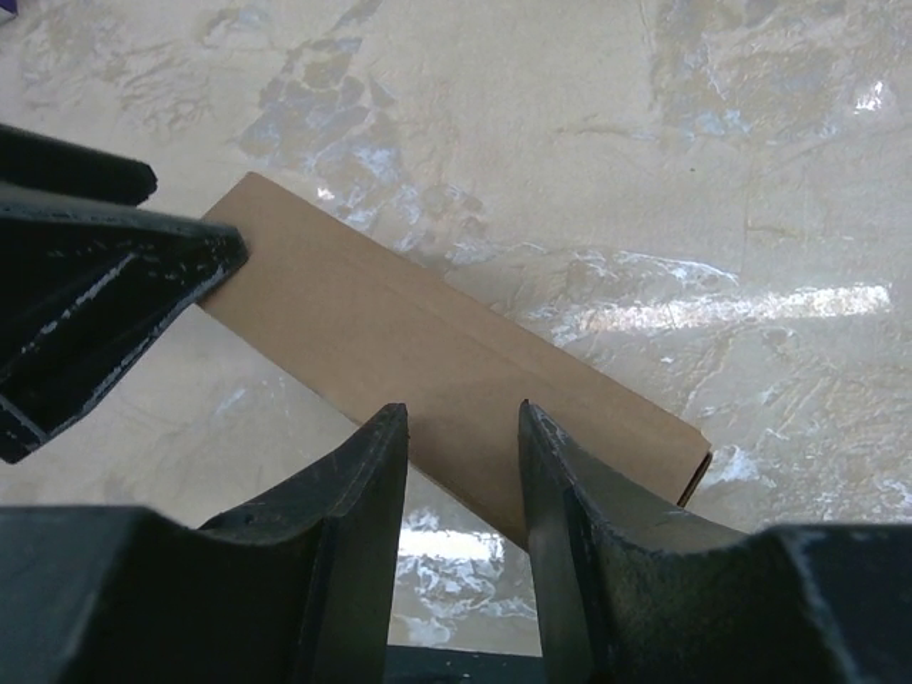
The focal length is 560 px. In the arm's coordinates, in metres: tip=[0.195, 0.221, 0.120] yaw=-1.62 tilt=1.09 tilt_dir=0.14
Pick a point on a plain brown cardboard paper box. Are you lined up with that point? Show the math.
Plain brown cardboard paper box: at (359, 321)
Spot straight below the gripper: (472, 419)
Error right in the picture ~ -0.037 m
Error up in the picture ~ 0.031 m
Picture right, in the arm's axes = (cos(yaw), sin(yaw)) = (cos(-1.62), sin(-1.62)) = (-0.049, -0.999)
Picture up, in the arm's axes = (-sin(yaw), cos(yaw)) = (0.999, -0.049)
Move = error right * picture right + error up * picture up = -0.037 * (-0.049, -0.999) + 0.031 * (0.999, -0.049) = (0.033, 0.035) m
Target = tip + move = (0.195, 0.221) + (0.033, 0.035) = (0.228, 0.256) m
Distance to move = sqrt(0.033**2 + 0.035**2) = 0.048 m
Lined up (within 0.02 m)? 0.048 >= 0.02, so no
